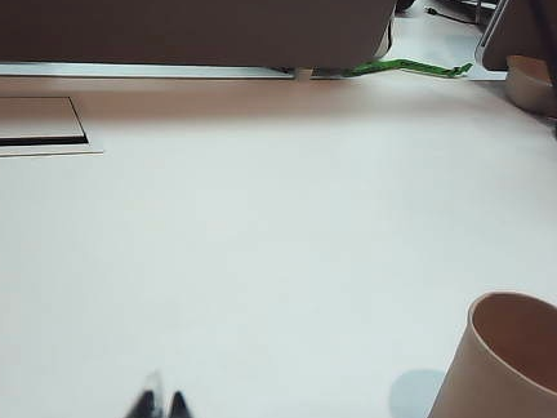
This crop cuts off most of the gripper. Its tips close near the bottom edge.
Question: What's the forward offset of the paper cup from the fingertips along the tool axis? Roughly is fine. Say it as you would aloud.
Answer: fourteen centimetres

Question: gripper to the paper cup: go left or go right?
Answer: right

